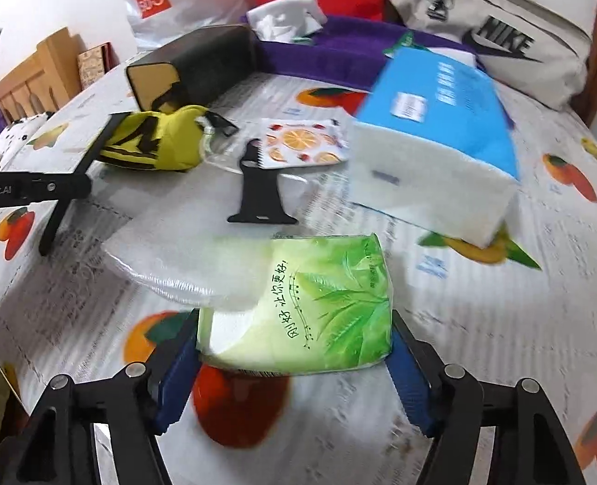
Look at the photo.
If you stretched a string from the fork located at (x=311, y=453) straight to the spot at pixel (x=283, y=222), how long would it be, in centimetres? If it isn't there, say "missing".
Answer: missing
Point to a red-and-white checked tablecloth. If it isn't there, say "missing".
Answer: missing
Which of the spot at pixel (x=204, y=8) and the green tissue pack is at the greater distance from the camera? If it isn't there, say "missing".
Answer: The spot at pixel (x=204, y=8)
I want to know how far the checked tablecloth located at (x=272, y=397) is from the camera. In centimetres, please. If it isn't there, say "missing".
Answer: missing
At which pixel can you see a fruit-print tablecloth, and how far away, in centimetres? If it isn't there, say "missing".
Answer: (x=497, y=341), 10.9 centimetres
